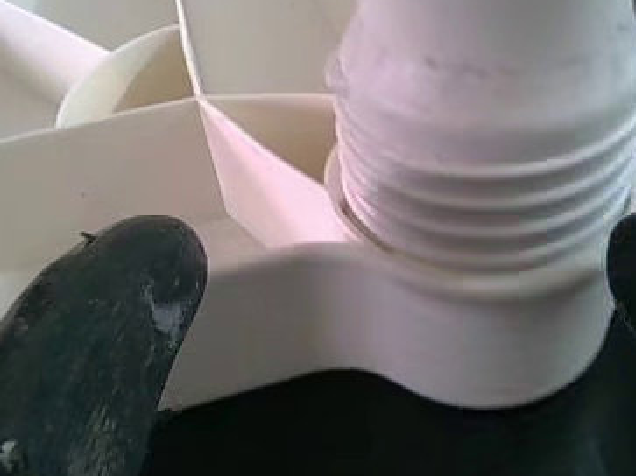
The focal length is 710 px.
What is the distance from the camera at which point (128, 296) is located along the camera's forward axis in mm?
77

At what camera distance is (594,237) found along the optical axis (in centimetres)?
10.1

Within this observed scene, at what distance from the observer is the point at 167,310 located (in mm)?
86

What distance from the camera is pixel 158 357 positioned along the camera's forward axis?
83 millimetres

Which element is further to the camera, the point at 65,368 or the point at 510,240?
the point at 510,240

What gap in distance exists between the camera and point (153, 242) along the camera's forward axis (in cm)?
8.6

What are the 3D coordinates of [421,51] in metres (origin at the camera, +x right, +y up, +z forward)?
(0.013, 0.023, 0.087)

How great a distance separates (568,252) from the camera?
0.331ft

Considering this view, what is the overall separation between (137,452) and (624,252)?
0.063 meters

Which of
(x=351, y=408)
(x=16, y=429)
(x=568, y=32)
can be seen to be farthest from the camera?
(x=351, y=408)

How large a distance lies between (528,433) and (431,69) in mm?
68

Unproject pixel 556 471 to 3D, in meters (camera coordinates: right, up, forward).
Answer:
(0.039, -0.038, 0.117)

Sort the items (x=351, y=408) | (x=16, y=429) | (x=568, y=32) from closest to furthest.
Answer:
1. (x=16, y=429)
2. (x=568, y=32)
3. (x=351, y=408)

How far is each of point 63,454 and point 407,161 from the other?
5.3 cm

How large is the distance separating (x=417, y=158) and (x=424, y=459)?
56mm

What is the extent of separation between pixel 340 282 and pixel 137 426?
0.142 ft

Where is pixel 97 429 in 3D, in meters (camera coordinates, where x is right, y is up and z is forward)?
(-0.021, -0.018, 0.069)

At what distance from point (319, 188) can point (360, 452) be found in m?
0.046

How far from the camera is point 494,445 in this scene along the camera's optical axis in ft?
0.399

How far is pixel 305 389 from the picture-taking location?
132 millimetres

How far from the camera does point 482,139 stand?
0.088m

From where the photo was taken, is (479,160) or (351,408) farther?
(351,408)

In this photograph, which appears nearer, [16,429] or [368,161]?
[16,429]
